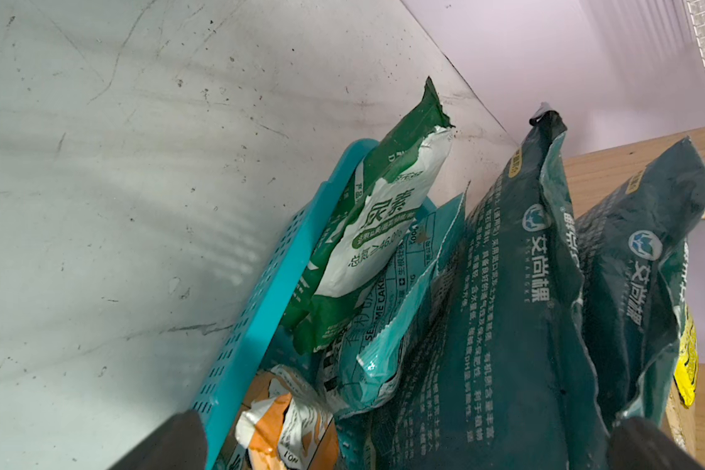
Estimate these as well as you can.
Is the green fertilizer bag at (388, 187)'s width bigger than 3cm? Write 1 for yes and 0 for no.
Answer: 1
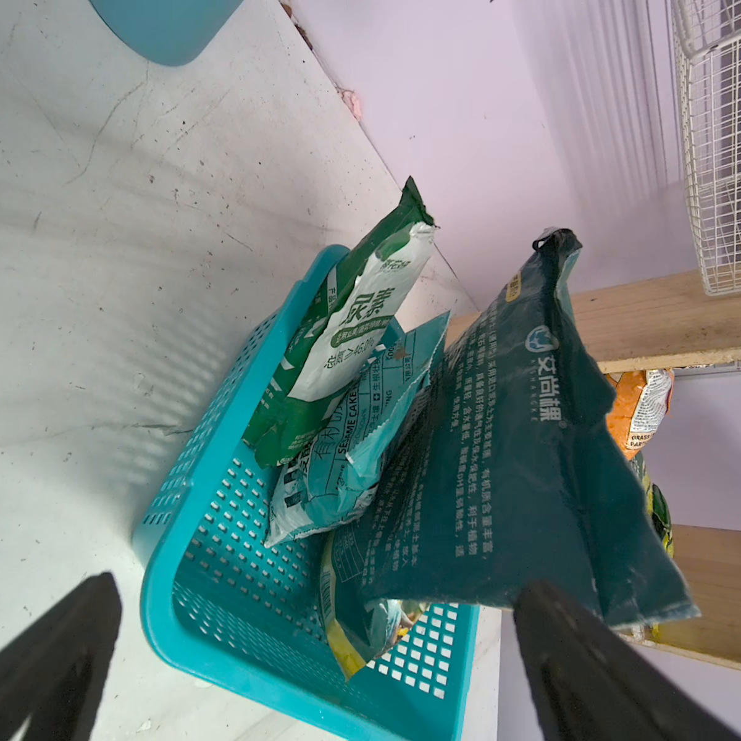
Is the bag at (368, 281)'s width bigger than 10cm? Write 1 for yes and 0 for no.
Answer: 0
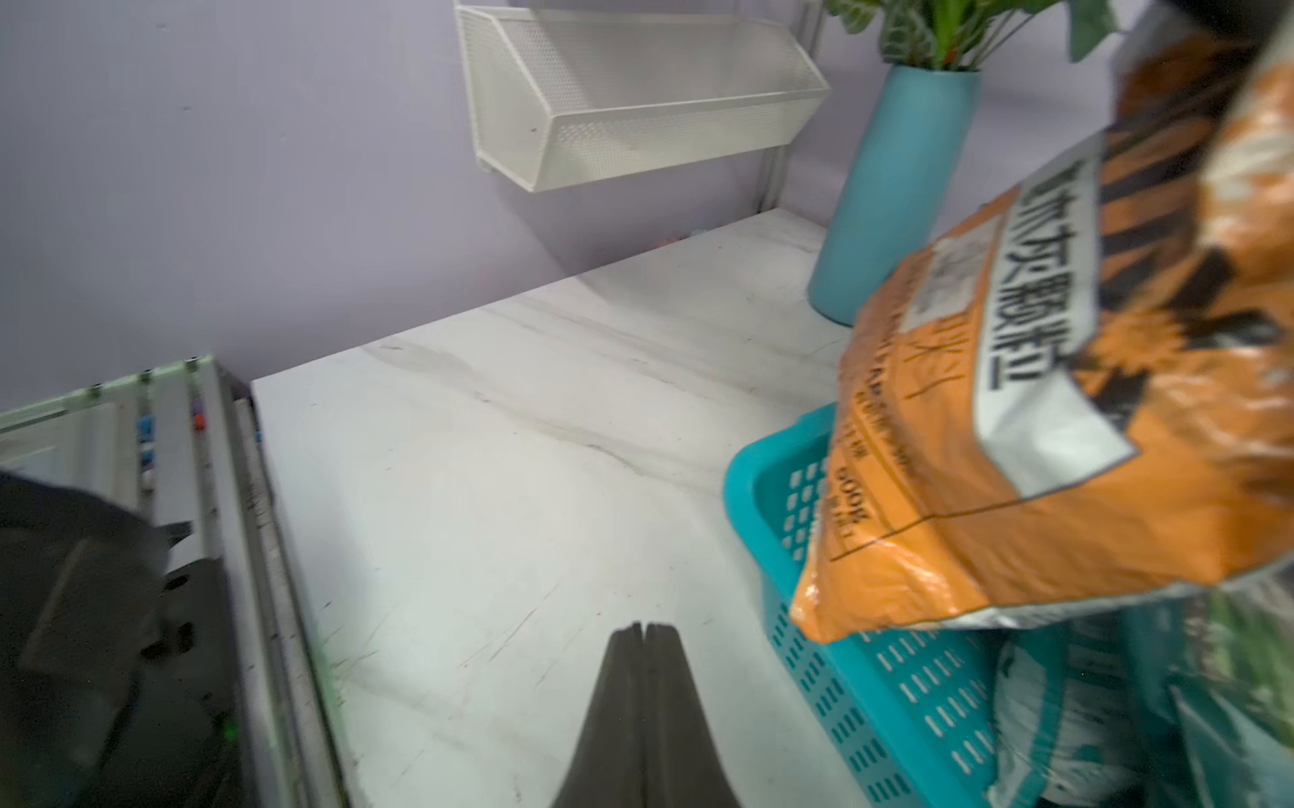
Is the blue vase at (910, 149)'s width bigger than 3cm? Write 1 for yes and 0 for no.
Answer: 1
